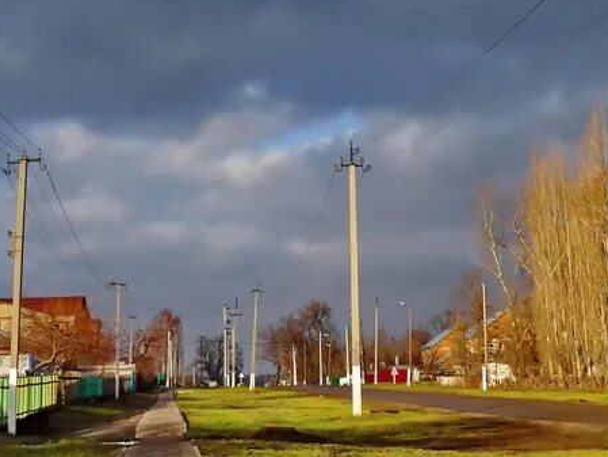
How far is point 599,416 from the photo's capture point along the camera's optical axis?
33.9m

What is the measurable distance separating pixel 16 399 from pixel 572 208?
4025cm

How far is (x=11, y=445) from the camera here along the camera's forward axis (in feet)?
88.9

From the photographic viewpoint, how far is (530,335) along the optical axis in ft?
244

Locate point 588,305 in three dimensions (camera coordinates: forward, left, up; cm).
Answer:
(6472, -1645, -451)

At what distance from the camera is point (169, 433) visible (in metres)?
30.8

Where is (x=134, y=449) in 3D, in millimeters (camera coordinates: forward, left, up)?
(24067, 3346, -4440)

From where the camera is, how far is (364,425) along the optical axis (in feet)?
109

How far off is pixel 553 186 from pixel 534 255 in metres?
4.63

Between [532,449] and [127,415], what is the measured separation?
101 feet

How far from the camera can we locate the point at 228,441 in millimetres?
26039

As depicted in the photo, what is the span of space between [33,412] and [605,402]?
75.9 feet

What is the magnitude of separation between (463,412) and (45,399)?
16.0 m

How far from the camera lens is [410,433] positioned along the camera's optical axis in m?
28.8

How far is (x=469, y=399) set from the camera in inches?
2174

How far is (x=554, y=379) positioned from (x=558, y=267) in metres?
6.86

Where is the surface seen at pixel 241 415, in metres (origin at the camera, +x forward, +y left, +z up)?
(42.88, 2.16, -6.80)

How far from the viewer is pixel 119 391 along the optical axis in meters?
77.2
